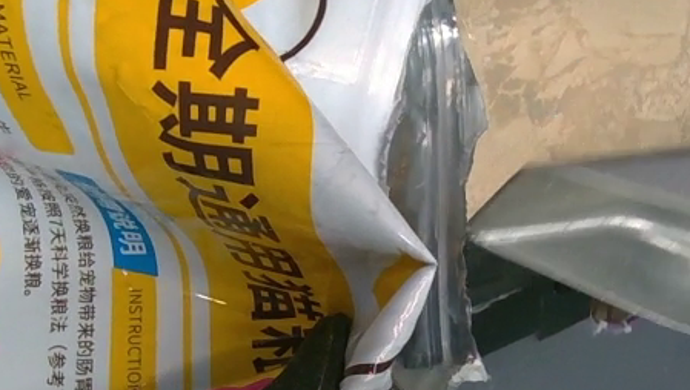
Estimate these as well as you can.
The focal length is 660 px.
The distance from the camera to the spot at (432, 149) comes out to 0.150 m.
The distance from the camera to the spot at (394, 8) comes out to 0.147 m.
The distance from the camera to the spot at (469, 14) comes out to 0.417 m.
The distance from the camera to the spot at (656, 33) comes out to 0.523 m.
The distance from the camera to the spot at (581, 323) comes out to 0.585 m.
The distance from the camera to the spot at (97, 321) comes out to 0.155 m.
